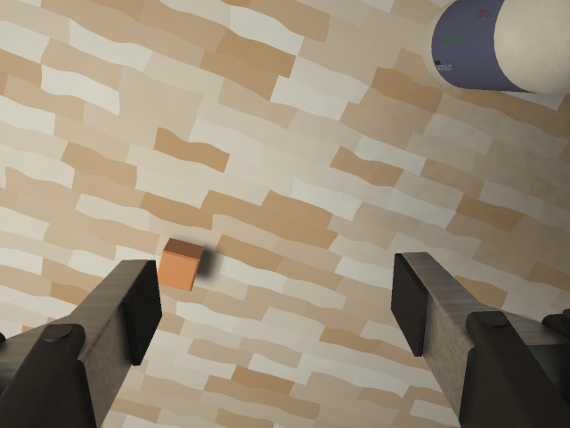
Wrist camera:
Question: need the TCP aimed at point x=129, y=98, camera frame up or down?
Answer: In image space, the end effector points at point x=129, y=98 after moving up.

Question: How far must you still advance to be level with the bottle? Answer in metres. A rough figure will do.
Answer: In the gripper's forward direction, the gap from the tips to the bottle measures 0.09 m.

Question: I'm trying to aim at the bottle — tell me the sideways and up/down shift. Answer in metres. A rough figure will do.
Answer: In its own frame, the gripper should go toward the bottle by 0.10 m to the right and 0.06 m up.

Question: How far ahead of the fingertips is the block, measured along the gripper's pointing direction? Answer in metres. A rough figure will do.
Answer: Along where the gripper points, the separation between its tips and the block is 0.15 m.

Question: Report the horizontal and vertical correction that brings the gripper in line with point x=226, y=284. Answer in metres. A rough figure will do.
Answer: Aiming the tool tip at point x=226, y=284 without moving forward requires 0.03 m to the left and 0.09 m down.

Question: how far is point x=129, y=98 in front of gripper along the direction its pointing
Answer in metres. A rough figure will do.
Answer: In the pointing direction, the distance still to close between the jaws and point x=129, y=98 is 0.18 m.

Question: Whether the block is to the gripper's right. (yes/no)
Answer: no

